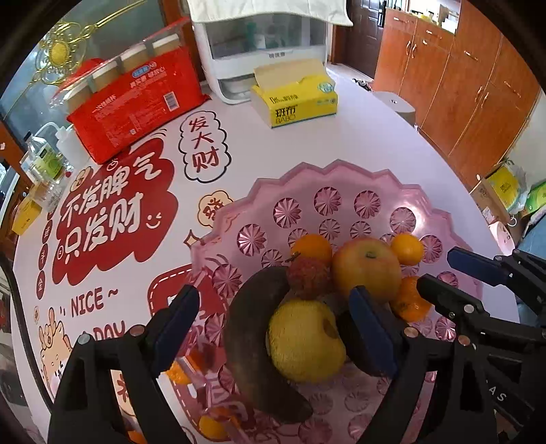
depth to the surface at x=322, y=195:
7.9 inches.
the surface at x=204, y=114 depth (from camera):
14.5 inches.
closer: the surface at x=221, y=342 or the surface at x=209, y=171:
The surface at x=221, y=342.
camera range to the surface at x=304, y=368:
4.7 inches.
